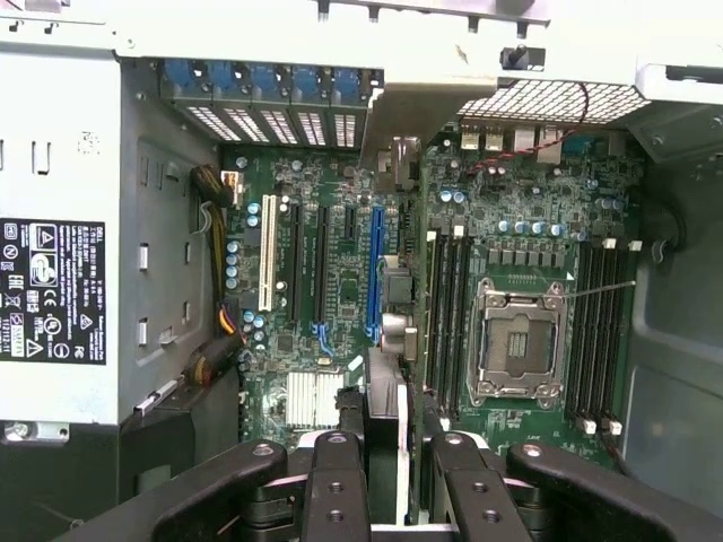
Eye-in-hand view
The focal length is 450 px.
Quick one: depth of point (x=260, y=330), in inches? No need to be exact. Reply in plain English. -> Point (x=260, y=330) lies at roughly 13 in from the camera.
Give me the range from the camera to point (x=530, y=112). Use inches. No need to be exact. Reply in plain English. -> Seen from the camera, point (x=530, y=112) lies at a depth of 11 in.
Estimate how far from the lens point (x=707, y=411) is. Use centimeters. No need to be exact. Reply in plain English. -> From where the picture was taken, point (x=707, y=411) is about 28 cm away.
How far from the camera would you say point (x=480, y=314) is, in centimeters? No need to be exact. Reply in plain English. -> The z-distance from the camera to point (x=480, y=314) is 35 cm.
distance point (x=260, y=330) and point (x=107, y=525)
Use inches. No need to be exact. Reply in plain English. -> The estimated distance from point (x=107, y=525) to point (x=260, y=330) is 11 in.
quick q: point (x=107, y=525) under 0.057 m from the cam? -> no
